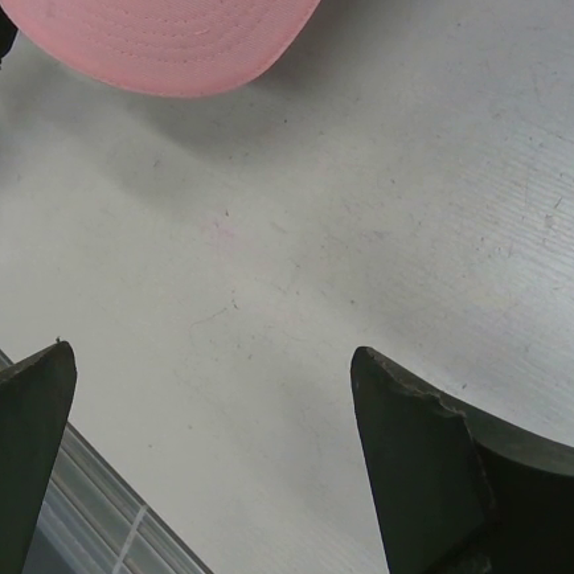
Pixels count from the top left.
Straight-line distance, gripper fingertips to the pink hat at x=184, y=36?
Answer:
The fingertips are 153 millimeters from the pink hat at x=184, y=36.
